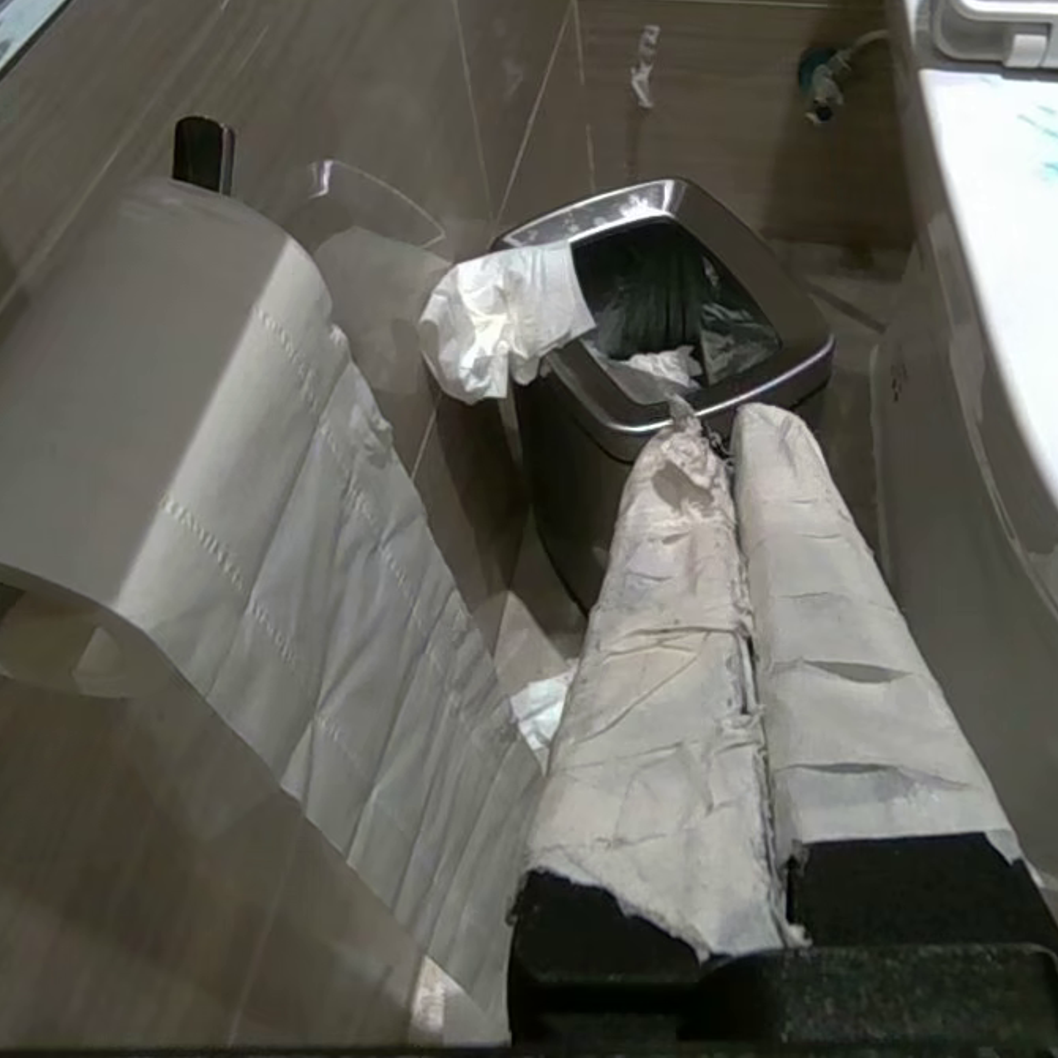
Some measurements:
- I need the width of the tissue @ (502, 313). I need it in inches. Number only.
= 4.2
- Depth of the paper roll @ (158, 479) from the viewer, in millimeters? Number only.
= 202
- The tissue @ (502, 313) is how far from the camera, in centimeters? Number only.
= 66.9
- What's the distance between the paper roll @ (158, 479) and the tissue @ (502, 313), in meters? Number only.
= 0.482
